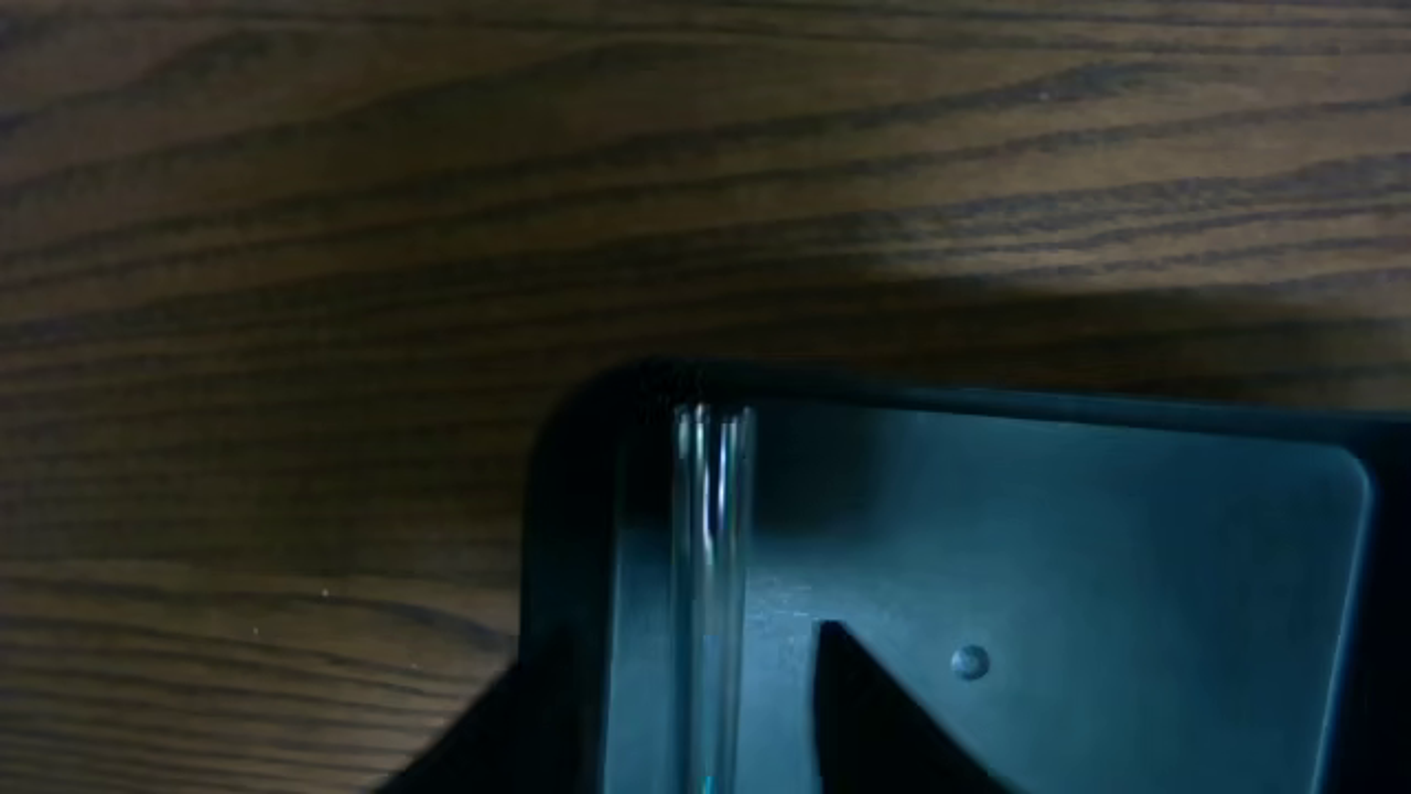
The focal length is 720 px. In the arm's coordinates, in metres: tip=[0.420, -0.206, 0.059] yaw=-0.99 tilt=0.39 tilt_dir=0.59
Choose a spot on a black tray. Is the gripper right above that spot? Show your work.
Black tray: pixel (1105, 550)
Spot straight below the gripper: (699, 540)
Gap right in the image ≈ 0.092 m
Gap up in the image ≈ 0.000 m
Image right, in the arm's axes = (cos(yaw), sin(yaw)) = (cos(-0.99), sin(-0.99)) = (0.549, -0.836)
Image up, in the arm's axes = (-sin(yaw), cos(yaw)) = (0.836, 0.549)
Move = gap right × image right + gap up × image up = 0.092 × (0.549, -0.836) + 0.000 × (0.836, 0.549) = (0.051, -0.077) m
Goal = tip + move = (0.420, -0.206) + (0.051, -0.077) = (0.471, -0.283) m
Length of the move = √(0.051² + (-0.077)²) = 0.092 m
Lined up (within 0.02 m)? 0.092 ≥ 0.02, so no
